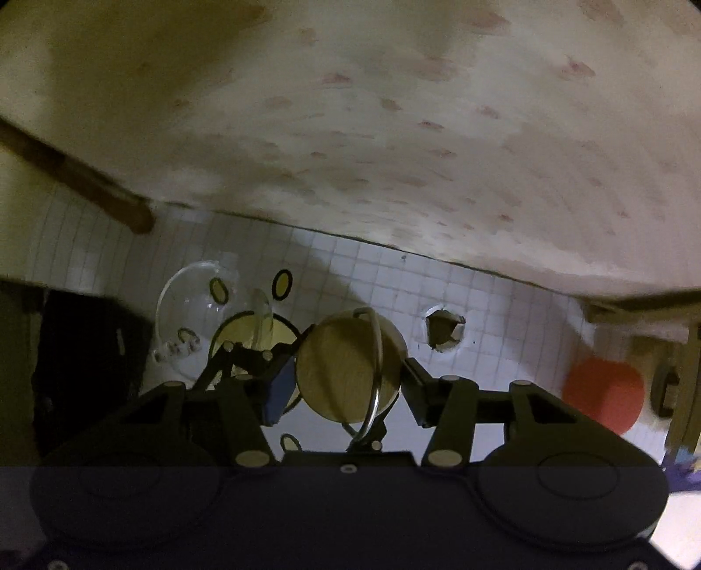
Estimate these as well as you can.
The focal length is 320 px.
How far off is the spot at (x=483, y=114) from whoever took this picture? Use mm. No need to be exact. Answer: 84 mm
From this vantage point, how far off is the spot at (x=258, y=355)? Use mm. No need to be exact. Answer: 212 mm
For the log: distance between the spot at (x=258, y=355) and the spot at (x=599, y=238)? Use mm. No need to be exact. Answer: 227 mm
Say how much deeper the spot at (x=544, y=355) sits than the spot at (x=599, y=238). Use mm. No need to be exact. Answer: 156 mm
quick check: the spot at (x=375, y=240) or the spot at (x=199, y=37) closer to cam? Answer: The spot at (x=199, y=37)
